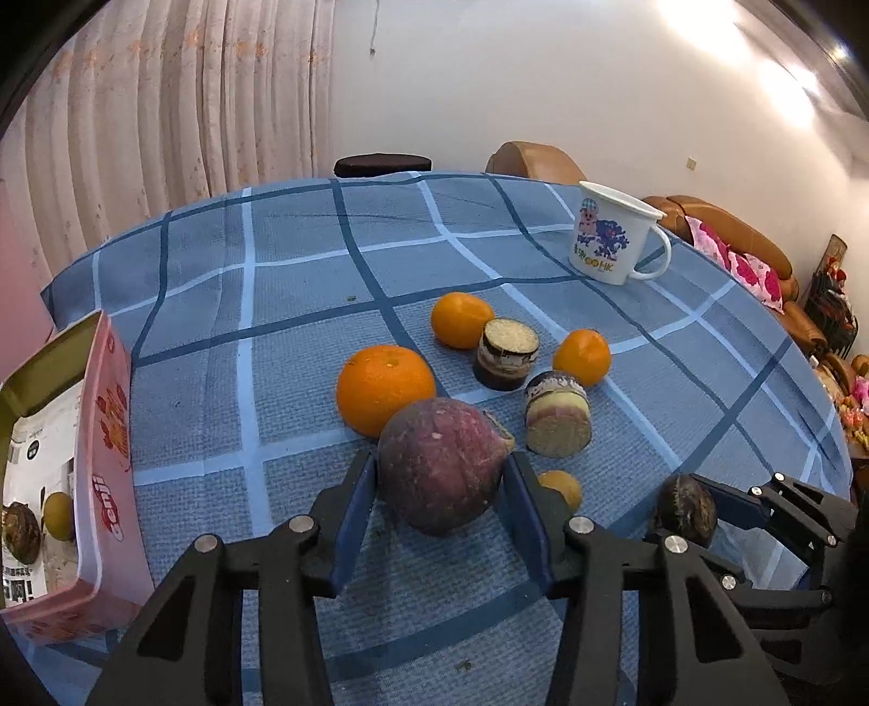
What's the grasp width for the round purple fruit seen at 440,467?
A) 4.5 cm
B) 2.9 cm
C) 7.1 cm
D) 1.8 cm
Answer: A) 4.5 cm
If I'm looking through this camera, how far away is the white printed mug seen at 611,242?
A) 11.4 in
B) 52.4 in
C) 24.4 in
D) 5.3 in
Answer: A) 11.4 in
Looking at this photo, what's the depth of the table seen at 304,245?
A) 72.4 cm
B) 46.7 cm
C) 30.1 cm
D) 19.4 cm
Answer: C) 30.1 cm
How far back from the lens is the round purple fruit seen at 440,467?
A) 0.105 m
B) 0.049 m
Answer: A) 0.105 m
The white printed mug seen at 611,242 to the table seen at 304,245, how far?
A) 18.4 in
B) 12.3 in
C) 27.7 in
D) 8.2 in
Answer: B) 12.3 in
